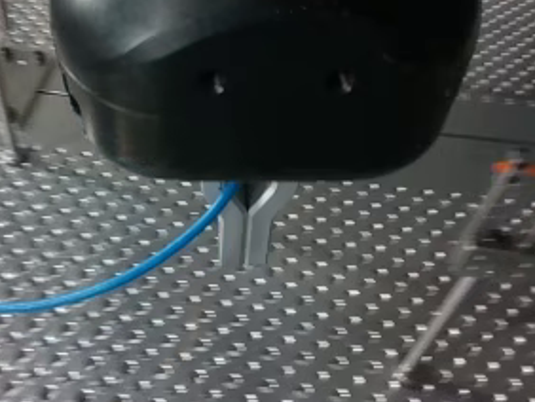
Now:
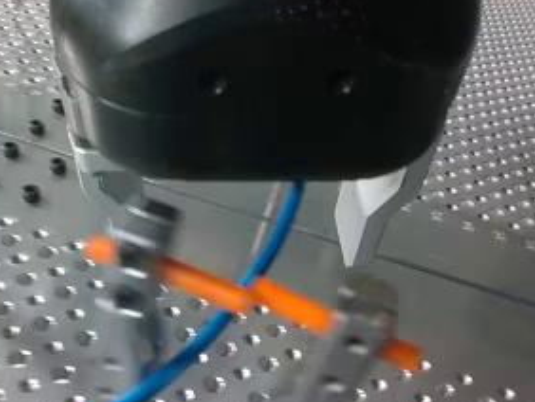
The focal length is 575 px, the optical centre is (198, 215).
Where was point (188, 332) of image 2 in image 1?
[360, 212]
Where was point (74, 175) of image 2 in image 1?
hidden
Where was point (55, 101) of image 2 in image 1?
hidden
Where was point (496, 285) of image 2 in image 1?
out of view
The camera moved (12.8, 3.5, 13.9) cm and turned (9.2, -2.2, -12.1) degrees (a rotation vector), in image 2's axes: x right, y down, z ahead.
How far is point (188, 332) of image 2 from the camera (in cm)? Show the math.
Same point in image 1: (360, 212)
Lens distortion: small
Corrected for the turn = (360, 212) rotated by (-9.2, 2.2, 12.1) degrees = (374, 343)
Disparity in x = 374 - 188 = 186 px
Pixels from centre = 374 - 198 = 176 px
Depth = (focal length · move right - pixels from centre · move ahead) / disparity = (575 · 12.8 - 176 · 13.9) / 186 = (7360 - 2446.4) / 186 = 4913.6 / 186 = 26.4 cm
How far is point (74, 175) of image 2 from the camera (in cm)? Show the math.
Same point in image 1: hidden, so can't triangulate
Estimated depth ≈ 33.9 cm
